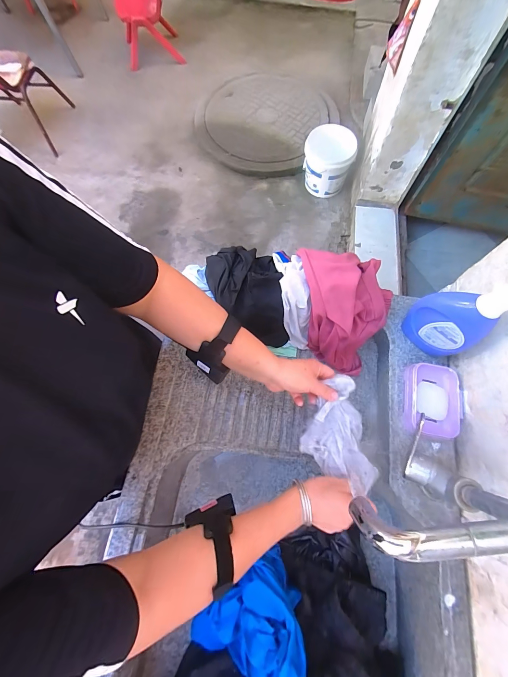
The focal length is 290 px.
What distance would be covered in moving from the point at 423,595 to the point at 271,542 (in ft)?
1.024

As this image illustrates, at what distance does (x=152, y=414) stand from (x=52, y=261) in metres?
0.344

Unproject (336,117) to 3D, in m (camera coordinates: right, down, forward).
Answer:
(0.556, -1.464, 1.767)

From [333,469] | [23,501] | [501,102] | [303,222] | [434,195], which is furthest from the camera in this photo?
[303,222]

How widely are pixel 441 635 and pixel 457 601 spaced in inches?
2.18

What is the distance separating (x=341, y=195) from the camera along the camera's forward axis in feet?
5.239

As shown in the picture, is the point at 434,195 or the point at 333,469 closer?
the point at 333,469

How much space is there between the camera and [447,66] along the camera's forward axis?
820 mm

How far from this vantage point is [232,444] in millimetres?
534

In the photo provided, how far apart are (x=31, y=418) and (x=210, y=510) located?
29.0cm

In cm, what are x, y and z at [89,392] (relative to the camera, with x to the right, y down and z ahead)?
(-14.1, 4.5, 26.4)

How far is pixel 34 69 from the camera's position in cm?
180.3

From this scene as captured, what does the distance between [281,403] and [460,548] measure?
13.93 inches

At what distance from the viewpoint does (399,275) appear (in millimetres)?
1328

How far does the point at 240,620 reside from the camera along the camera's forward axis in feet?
1.618

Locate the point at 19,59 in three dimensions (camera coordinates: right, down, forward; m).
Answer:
(-1.350, -1.638, 1.704)

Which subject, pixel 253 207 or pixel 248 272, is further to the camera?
pixel 253 207

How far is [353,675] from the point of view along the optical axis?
44.2 centimetres

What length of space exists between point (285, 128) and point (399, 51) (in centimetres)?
106.7

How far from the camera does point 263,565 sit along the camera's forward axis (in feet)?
1.737

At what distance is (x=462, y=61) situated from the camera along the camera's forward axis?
0.797m

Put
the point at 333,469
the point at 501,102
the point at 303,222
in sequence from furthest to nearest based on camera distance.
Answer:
the point at 303,222 > the point at 501,102 > the point at 333,469

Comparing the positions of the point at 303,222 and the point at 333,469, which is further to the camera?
the point at 303,222
